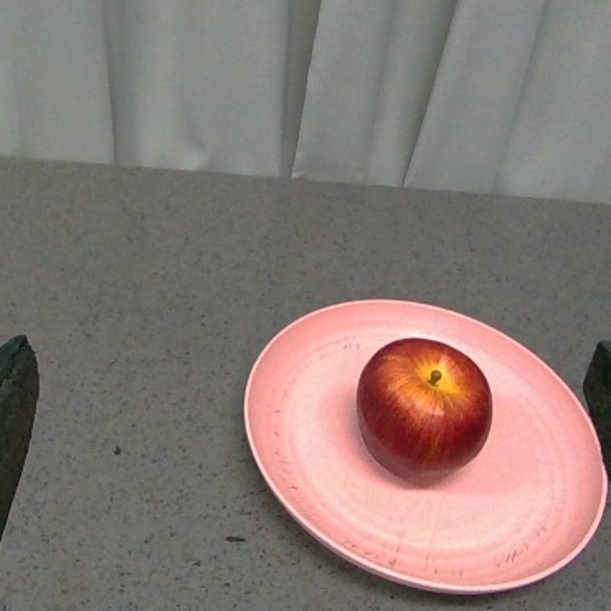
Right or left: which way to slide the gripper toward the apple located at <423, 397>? Pretty sure it's right.
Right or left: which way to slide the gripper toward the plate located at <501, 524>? Pretty sure it's right.
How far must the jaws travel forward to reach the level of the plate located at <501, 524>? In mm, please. About 170 mm along the axis.
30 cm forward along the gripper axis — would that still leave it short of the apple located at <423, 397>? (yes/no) no
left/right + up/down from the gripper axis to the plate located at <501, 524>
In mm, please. It's 140 mm to the right and 269 mm down.
